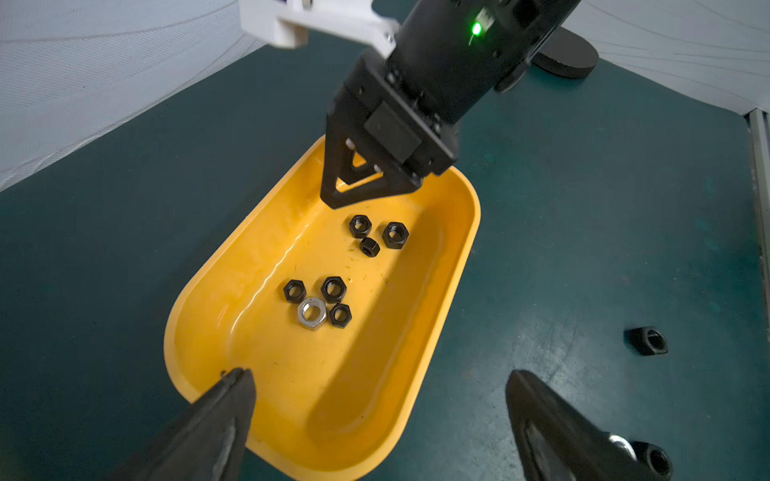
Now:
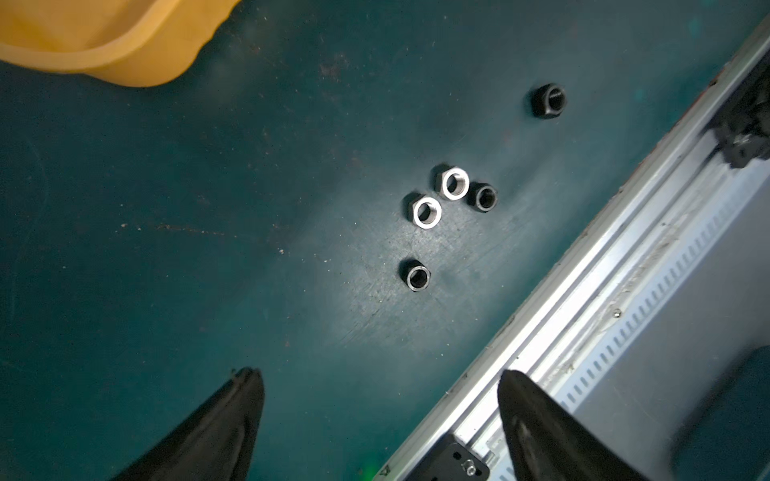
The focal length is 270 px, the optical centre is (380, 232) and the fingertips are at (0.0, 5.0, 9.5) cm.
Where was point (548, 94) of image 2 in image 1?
[645, 333]
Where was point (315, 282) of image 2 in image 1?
out of view
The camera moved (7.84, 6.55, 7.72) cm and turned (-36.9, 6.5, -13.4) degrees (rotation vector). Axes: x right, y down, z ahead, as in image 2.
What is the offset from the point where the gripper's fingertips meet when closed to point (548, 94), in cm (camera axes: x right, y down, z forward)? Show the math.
Match in image 1: (645, 333)
Lens distortion: small, but non-square pixels can throw off triangulation
Depth ≈ 22.1 cm
Right of the camera ≈ 13.7 cm
Down from the camera ≈ -10.6 cm
From the fingertips = (right, down, depth) − fingertips = (13.7, -10.6, 22.1) − (0.0, 5.0, 9.5) = (13.7, -15.6, 12.6) cm
Between the fingers? no
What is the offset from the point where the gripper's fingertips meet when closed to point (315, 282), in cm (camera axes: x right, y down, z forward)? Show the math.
Match in image 1: out of view, so can't triangulate
Depth ≈ 20.9 cm
Right of the camera ≈ -5.0 cm
Down from the camera ≈ 3.6 cm
From the fingertips = (right, down, depth) − fingertips = (-5.0, 3.6, 20.9) − (0.0, 5.0, 9.5) = (-5.0, -1.4, 11.4) cm
Between the fingers? no
